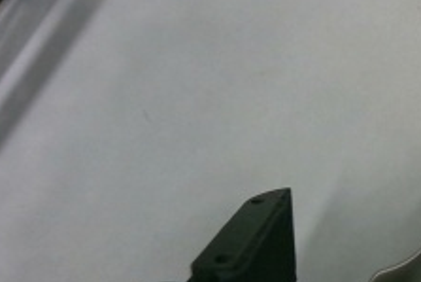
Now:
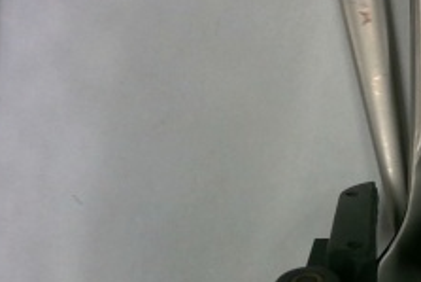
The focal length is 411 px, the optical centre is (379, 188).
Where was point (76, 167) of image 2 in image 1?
[158, 86]
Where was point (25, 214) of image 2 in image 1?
[82, 113]
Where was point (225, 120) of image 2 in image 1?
[321, 91]
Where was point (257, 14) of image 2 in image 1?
[380, 19]
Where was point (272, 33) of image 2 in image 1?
[388, 37]
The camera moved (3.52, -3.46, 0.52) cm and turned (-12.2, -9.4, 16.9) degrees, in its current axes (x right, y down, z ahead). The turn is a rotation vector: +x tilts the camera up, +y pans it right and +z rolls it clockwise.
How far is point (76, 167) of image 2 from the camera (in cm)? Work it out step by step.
Same point in image 1: (158, 86)
Lens distortion: small
With the camera's turn undone = (158, 86) rotated by (12.2, 9.4, -16.9) degrees = (196, 60)
Shift in x = 196 − 76 = 120 px
Pixels from centre = 196 − 379 = -183 px
Depth = (focal length × move right − pixels from centre × move ahead) ÷ shift = (411 × 3.52 − (-183) × 0.52) ÷ 120 = (1446.72 − (-95.16)) ÷ 120 = 1541.88 ÷ 120 = 12.8 cm
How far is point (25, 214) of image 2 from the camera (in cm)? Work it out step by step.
Same point in image 1: (82, 113)
Lens distortion: too large to triangulate
Depth by eye ≈ 13.0 cm
